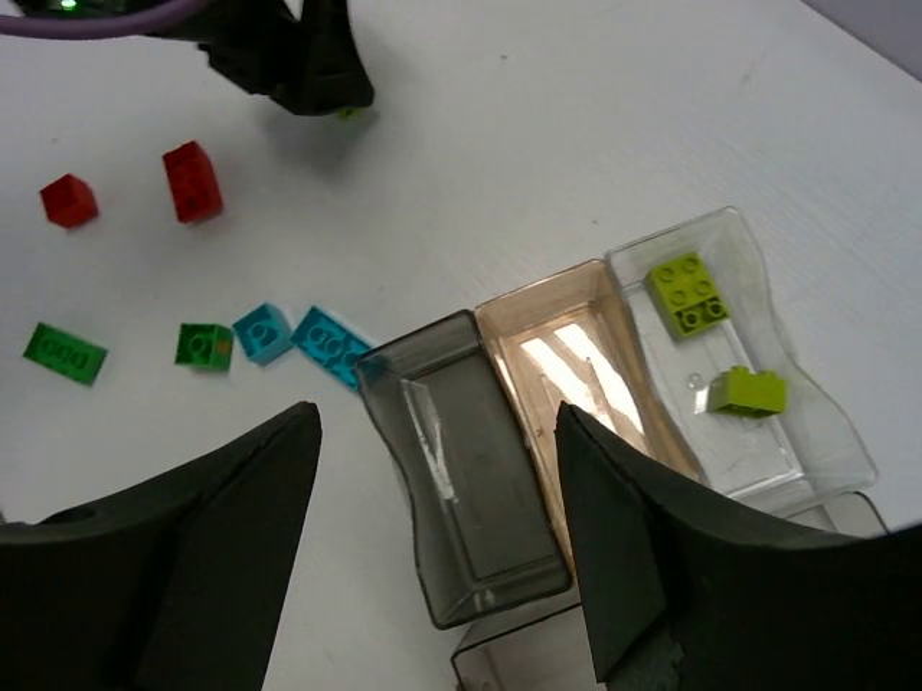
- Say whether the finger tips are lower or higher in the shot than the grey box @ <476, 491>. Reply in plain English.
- The finger tips are higher in the shot.
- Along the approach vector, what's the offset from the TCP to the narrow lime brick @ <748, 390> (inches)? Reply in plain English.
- The narrow lime brick @ <748, 390> lies ahead of the gripper tips, along the gripper axis, by 4.1 inches.
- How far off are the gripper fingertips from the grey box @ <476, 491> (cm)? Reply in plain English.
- Right now, the grey box @ <476, 491> is 23.4 centimetres from the gripper tips.
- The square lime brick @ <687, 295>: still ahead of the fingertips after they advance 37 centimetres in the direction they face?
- No
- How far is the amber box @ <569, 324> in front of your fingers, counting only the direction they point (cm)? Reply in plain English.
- Along the tool axis, the amber box @ <569, 324> sits beyond the tool tip by 17.4 centimetres.
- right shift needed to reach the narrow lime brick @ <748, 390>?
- Yes
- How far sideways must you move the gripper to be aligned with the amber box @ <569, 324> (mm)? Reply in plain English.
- Compared with the fingertips, the amber box @ <569, 324> sits off to the side by 78 millimetres right.
